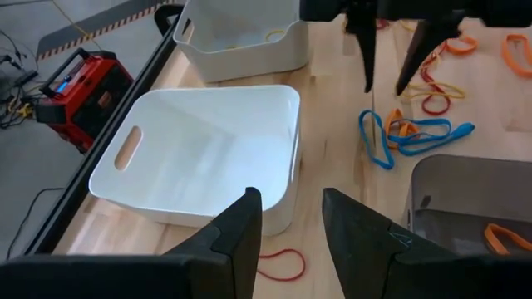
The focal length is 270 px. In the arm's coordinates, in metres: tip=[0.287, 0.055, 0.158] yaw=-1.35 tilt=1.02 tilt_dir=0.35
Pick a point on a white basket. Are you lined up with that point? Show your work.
White basket: at (261, 51)
Spot straight below the gripper: (318, 285)
Gap right in the image ≈ -0.042 m
Gap up in the image ≈ 0.291 m
Image right, in the arm's axes = (cos(yaw), sin(yaw)) = (cos(-1.35), sin(-1.35)) = (0.219, -0.976)
Image up, in the arm's axes = (-sin(yaw), cos(yaw)) = (0.976, 0.219)
Move = gap right * image right + gap up * image up = -0.042 * (0.219, -0.976) + 0.291 * (0.976, 0.219) = (0.275, 0.105) m
Target = tip + move = (0.287, 0.055) + (0.275, 0.105) = (0.562, 0.160) m
Distance to move = sqrt(0.275^2 + 0.105^2) = 0.294 m
Lined up (within 0.02 m)? 0.294 >= 0.02, so no
